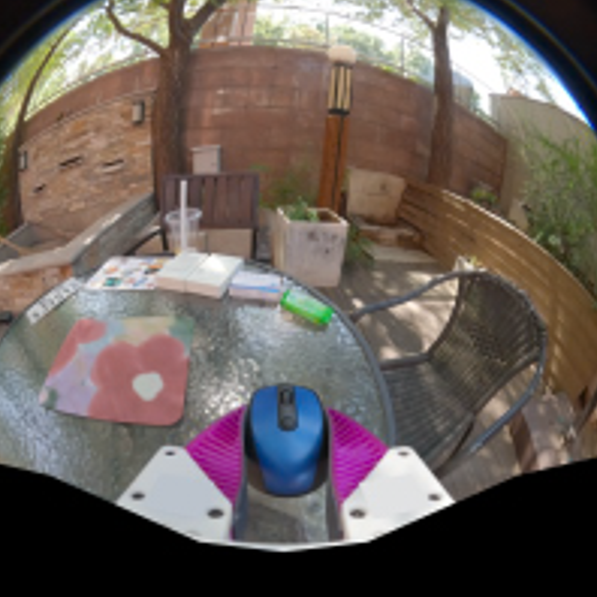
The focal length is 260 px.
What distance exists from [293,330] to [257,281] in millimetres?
136

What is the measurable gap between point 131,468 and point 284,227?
1.65 metres

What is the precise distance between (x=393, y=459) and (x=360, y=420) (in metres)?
0.23

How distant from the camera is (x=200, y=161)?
8.769 feet

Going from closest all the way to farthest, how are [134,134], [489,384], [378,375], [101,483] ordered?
1. [101,483]
2. [378,375]
3. [489,384]
4. [134,134]

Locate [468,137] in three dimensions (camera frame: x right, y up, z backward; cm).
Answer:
(279.3, 264.6, -290.4)

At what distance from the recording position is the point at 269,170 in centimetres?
305.3

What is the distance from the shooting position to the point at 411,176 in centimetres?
338.4

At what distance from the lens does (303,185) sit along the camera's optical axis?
3237 millimetres

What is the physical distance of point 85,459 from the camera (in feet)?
0.60

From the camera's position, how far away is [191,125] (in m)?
2.50

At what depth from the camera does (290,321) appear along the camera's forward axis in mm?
449

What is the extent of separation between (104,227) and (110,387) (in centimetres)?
195.7

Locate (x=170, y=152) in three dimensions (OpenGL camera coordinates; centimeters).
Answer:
(-144.4, 172.4, -243.9)

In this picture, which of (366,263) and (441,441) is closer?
(441,441)

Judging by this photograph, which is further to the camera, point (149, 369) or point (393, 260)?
point (393, 260)

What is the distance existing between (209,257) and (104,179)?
318.5 centimetres

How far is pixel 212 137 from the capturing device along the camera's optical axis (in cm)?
265.9

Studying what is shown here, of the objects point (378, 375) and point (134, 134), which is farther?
point (134, 134)

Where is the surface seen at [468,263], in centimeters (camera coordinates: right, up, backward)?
(165.3, 35.6, -214.9)

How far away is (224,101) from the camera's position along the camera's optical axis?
2421mm

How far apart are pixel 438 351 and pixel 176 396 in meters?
0.91

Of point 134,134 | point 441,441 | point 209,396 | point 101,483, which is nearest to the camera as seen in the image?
point 101,483
